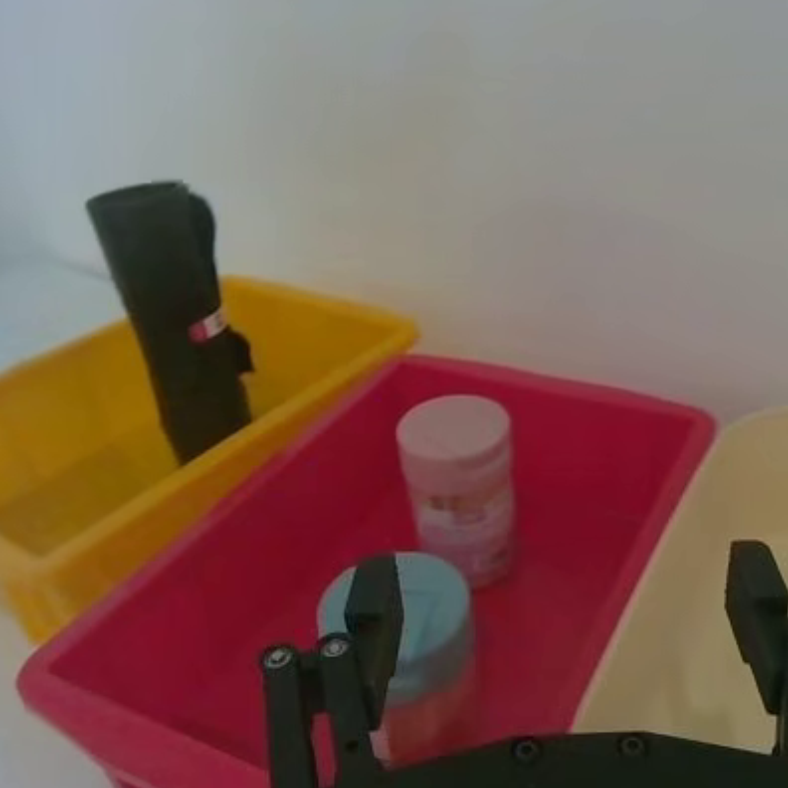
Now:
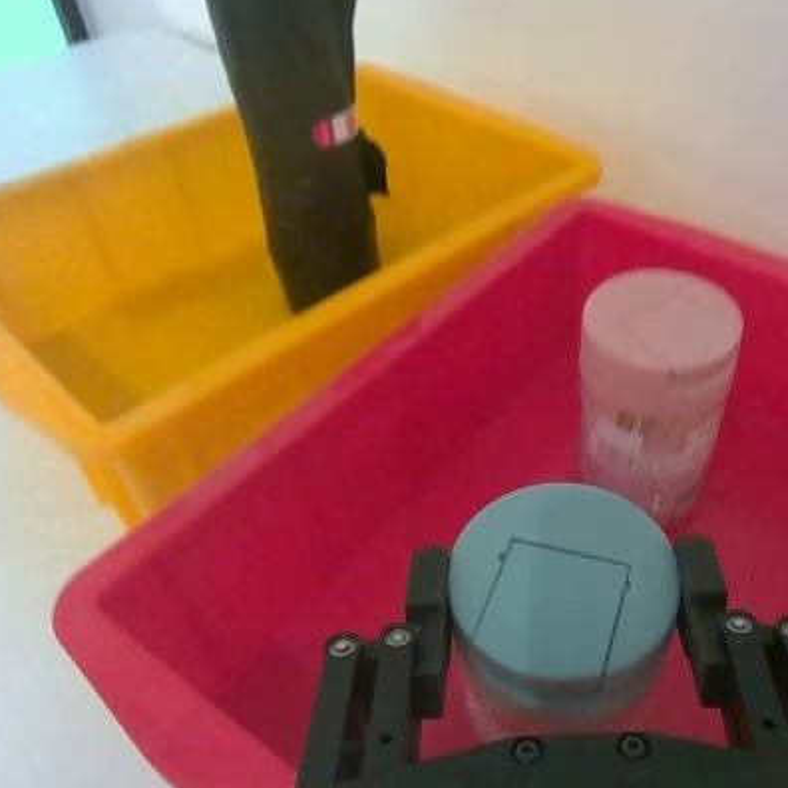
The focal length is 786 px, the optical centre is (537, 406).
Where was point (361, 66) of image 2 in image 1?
[228, 280]
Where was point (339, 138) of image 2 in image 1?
[210, 334]
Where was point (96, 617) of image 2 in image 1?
[51, 678]
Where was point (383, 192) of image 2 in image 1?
[250, 369]
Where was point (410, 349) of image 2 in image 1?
[275, 474]
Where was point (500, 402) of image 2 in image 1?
[357, 515]
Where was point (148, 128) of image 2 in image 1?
[46, 345]
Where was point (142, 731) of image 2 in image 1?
[93, 741]
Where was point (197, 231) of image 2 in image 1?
[99, 420]
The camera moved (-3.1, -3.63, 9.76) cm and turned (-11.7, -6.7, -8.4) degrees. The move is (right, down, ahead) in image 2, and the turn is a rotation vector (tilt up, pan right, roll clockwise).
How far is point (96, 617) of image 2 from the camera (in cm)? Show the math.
Same point in image 1: (51, 678)
Lens distortion: small
Corrected for the turn = (51, 678) rotated by (11.7, 6.7, 8.4) degrees = (166, 438)
Shift in y = 438 − 617 = -179 px
Pixels from centre = 438 − 406 = 32 px
Depth = (focal length × move down − pixels from centre × move ahead) ÷ shift = (786 × (-3.63) − 32 × 9.76) ÷ (-179) = (-2853.18 − 312.32) ÷ (-179) = -3165.5 ÷ (-179) = 17.7 cm
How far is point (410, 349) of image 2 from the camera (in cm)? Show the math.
Same point in image 1: (275, 474)
Lens distortion: small
Corrected for the turn = (275, 474) rotated by (11.7, 6.7, 8.4) degrees = (377, 282)
Shift in y = 282 − 349 = -67 px
Pixels from centre = 282 − 406 = -124 px
Depth = (focal length × move down − pixels from centre × move ahead) ÷ shift = (786 × (-3.63) − (-124) × 9.76) ÷ (-67) = (-2853.18 − (-1210.24)) ÷ (-67) = -1642.94 ÷ (-67) = 24.5 cm
